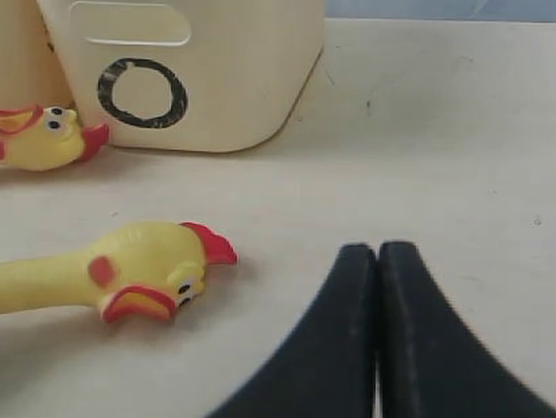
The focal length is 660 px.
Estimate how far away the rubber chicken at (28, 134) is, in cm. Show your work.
Physical size: about 4.2 cm
Endpoints: (28, 108), (28, 169)
Size in pixels = 169 - 108 = 61 px
Distance = focal length * physical size / size in pixels = 660 * 4.2 / 61 = 45.4 cm
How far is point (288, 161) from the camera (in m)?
0.480
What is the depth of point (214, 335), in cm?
34.8
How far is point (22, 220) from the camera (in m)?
0.431
